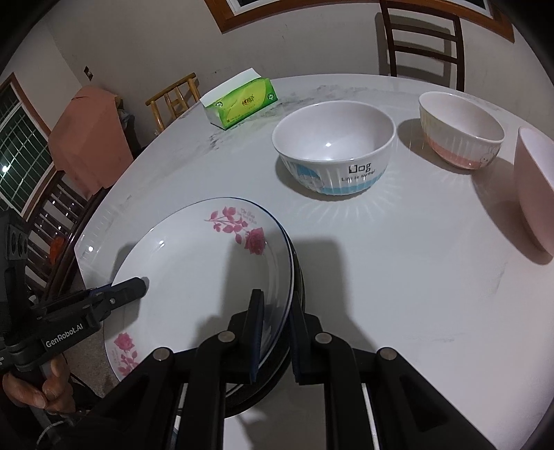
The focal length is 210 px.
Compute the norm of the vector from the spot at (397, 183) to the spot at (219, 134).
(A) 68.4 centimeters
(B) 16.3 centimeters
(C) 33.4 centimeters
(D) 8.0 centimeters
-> (C) 33.4 centimeters
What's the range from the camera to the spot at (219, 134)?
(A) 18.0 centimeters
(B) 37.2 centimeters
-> (B) 37.2 centimeters
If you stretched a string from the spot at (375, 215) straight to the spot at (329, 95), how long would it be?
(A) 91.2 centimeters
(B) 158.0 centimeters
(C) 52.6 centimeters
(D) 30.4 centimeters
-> (D) 30.4 centimeters
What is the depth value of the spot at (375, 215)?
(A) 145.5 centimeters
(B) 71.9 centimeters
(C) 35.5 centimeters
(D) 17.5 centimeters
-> (D) 17.5 centimeters
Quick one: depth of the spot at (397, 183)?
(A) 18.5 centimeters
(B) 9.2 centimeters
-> (A) 18.5 centimeters
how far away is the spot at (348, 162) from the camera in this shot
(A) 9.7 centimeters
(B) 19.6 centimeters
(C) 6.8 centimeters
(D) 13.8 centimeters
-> (D) 13.8 centimeters
